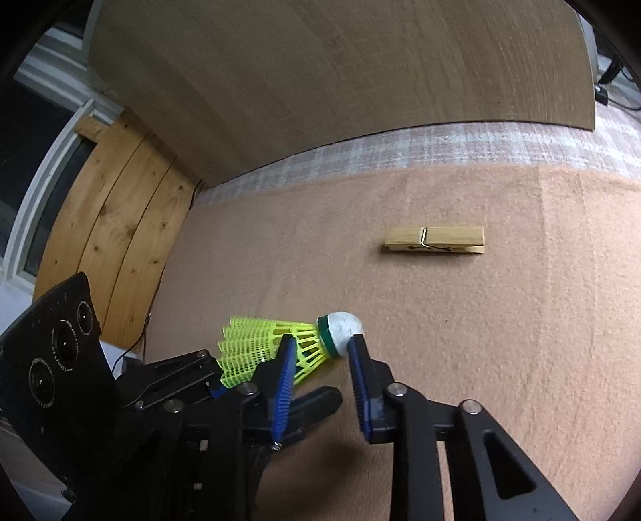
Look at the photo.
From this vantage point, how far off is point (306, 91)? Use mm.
184 millimetres
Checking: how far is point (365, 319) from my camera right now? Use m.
0.146 metres
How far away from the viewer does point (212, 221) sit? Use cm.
34.8 centimetres
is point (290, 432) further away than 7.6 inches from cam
no
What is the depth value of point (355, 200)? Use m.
0.185 metres
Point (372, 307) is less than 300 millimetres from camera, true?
yes
